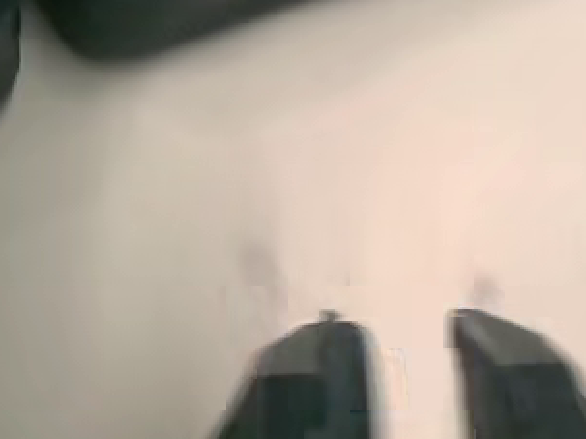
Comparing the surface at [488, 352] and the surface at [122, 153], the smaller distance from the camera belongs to the surface at [488, 352].
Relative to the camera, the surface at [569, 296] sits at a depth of 0.163 m.
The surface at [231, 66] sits 0.171 m from the camera.
